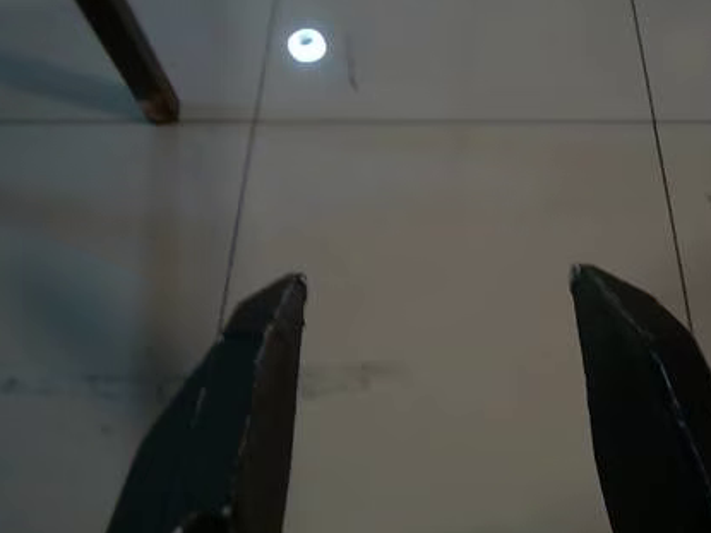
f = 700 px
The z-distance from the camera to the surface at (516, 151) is 88.8 cm.
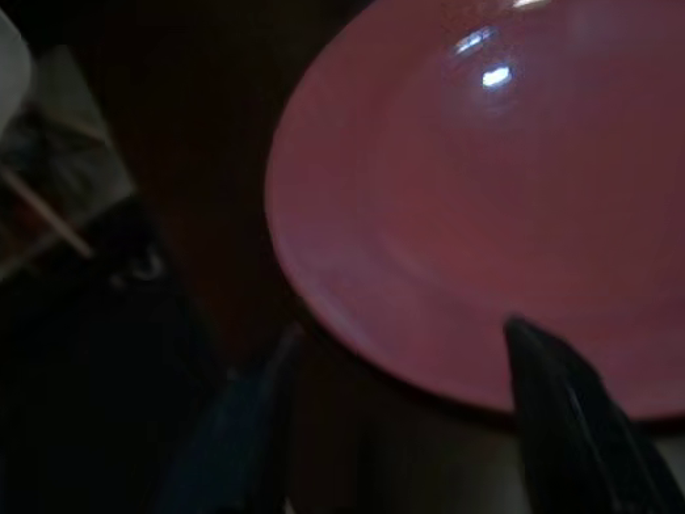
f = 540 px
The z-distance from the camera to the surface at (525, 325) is 10.1 cm.
